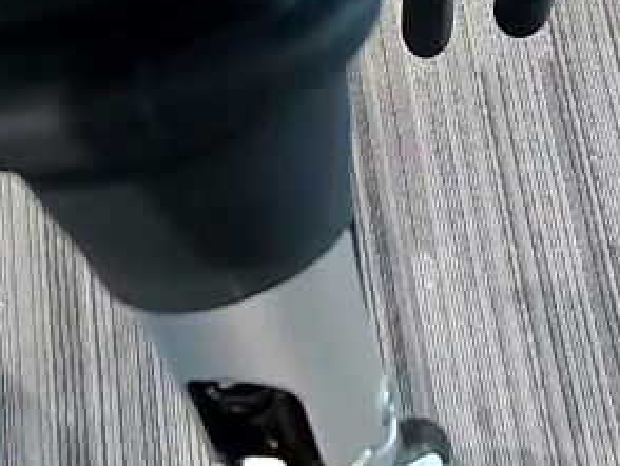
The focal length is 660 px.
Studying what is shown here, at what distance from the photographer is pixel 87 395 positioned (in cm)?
62.8

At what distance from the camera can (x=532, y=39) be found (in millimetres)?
644

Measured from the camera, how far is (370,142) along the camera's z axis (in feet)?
2.098

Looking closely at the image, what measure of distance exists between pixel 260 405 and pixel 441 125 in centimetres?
51.3

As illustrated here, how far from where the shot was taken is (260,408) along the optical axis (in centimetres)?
16.5

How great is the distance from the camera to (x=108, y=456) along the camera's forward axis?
61.7 centimetres

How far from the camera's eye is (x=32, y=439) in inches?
24.61

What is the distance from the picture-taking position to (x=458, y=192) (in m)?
0.623

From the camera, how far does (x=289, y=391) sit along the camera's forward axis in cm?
16.2

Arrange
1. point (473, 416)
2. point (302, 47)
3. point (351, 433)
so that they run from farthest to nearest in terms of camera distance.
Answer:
1. point (473, 416)
2. point (351, 433)
3. point (302, 47)

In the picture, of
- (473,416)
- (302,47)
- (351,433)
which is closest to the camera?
(302,47)

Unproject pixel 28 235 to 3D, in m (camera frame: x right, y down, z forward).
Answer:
(-0.267, 0.001, 0.660)

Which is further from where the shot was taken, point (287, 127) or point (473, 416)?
point (473, 416)

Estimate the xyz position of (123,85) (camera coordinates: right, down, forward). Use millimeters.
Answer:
(-20, -16, 75)

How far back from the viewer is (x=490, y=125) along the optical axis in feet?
2.069

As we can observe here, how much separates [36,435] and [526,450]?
0.439 metres

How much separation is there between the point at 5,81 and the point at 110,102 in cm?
1.2

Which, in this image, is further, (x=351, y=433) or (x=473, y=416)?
(x=473, y=416)

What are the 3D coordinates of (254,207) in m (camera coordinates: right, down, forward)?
(-0.007, -0.003, 0.089)

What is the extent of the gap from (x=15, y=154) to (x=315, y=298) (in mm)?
76

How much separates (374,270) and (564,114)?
0.788 feet
